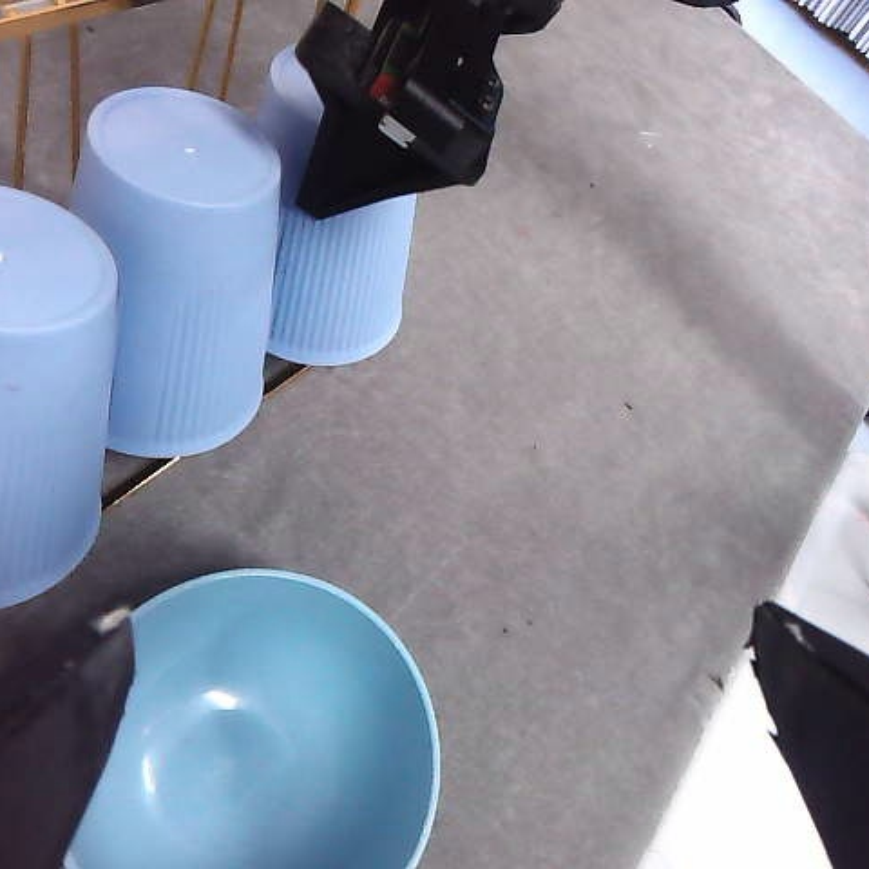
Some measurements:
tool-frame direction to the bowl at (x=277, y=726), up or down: down
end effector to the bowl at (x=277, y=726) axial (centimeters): 14.6
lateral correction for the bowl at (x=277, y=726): left
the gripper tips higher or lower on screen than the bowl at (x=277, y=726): higher
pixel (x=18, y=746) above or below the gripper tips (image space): below
